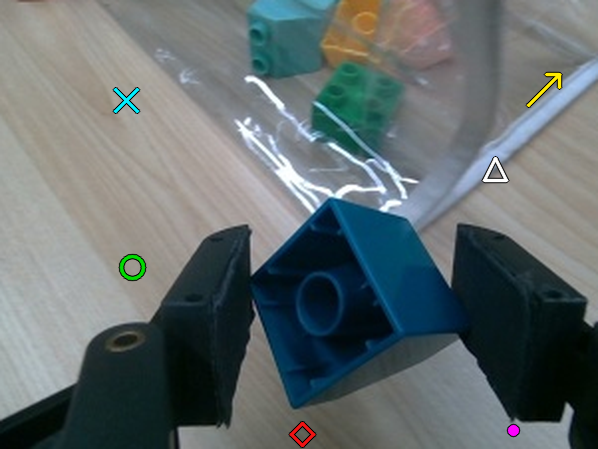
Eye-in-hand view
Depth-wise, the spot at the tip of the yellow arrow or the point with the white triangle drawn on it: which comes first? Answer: The point with the white triangle drawn on it.
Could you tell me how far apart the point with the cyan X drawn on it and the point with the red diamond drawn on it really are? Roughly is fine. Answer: ~7 inches.
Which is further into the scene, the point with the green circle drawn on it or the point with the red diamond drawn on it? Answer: The point with the green circle drawn on it.
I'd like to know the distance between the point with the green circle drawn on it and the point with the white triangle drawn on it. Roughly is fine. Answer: ~6 inches.
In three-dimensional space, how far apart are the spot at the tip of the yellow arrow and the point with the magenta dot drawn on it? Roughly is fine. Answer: ~7 inches.
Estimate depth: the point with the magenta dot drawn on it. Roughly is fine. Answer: ~5 inches.
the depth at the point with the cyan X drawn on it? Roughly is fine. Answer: ~8 inches.
